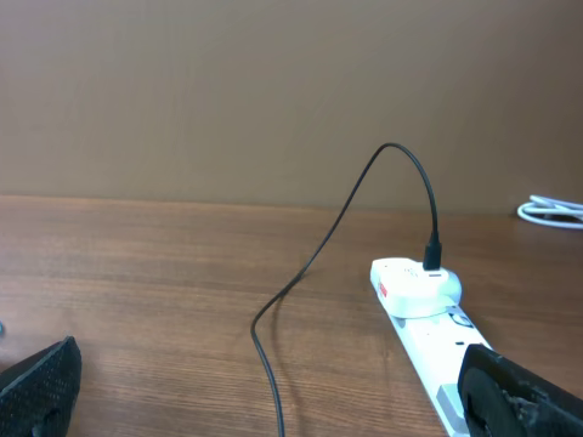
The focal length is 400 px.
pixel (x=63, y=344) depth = 8.7 centimeters
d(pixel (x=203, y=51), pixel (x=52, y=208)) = 35.1 centimeters
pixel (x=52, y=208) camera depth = 62.1 centimeters
